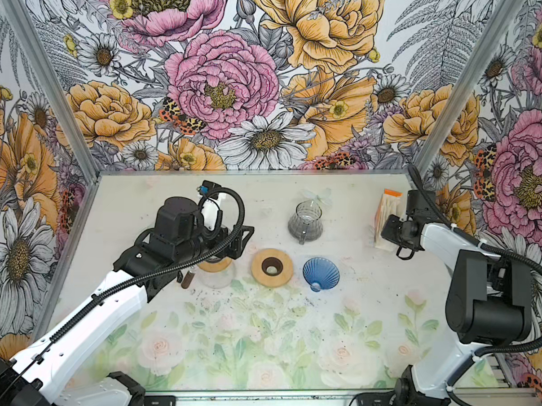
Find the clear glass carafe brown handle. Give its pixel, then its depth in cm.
(222, 279), 97.2 cm
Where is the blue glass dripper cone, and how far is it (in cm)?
(319, 273), 93.8 cm
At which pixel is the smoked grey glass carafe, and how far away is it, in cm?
(306, 226), 99.2 cm
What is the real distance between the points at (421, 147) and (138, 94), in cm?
97.4
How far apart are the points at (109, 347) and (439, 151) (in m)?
1.177
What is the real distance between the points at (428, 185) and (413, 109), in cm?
30.6
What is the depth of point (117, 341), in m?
0.860
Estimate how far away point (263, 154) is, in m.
1.225
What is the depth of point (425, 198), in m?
0.716
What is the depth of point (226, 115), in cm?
109.5
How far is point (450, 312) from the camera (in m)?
0.542
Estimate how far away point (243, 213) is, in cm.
56.2
